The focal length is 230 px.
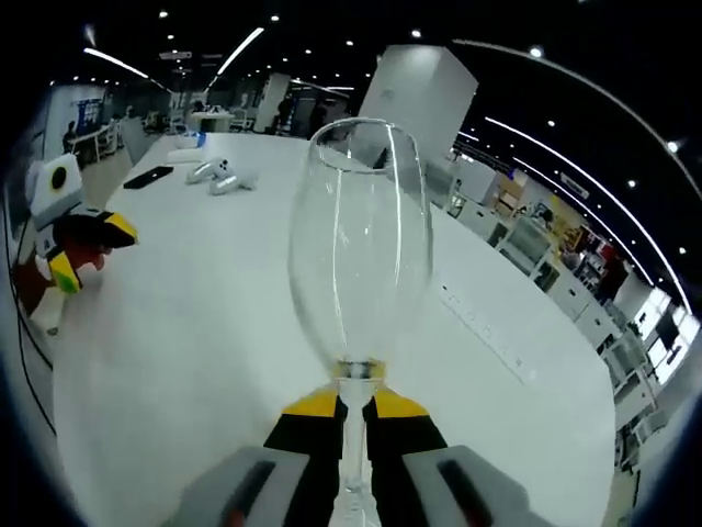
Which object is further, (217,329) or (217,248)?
(217,248)

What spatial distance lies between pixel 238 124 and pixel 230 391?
781.5 cm

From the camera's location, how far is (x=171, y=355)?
16.7 cm

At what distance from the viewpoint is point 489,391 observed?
0.26m

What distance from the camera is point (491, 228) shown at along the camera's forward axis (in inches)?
75.95

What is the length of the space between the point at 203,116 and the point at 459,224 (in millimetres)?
5910

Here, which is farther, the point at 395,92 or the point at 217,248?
the point at 395,92

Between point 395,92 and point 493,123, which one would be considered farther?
point 493,123

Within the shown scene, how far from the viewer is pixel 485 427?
0.21 metres

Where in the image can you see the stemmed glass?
(360, 247)

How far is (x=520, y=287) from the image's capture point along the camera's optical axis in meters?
0.63

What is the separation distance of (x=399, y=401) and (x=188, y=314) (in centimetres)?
23.5

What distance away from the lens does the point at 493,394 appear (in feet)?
0.84

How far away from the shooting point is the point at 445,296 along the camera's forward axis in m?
0.41

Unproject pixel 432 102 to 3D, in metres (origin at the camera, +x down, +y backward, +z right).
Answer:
(-2.070, -2.039, 0.934)

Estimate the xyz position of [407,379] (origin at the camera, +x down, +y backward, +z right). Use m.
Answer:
(0.116, -0.246, 0.062)

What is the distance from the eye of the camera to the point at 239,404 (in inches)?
6.47

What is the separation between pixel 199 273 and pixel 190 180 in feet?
1.15
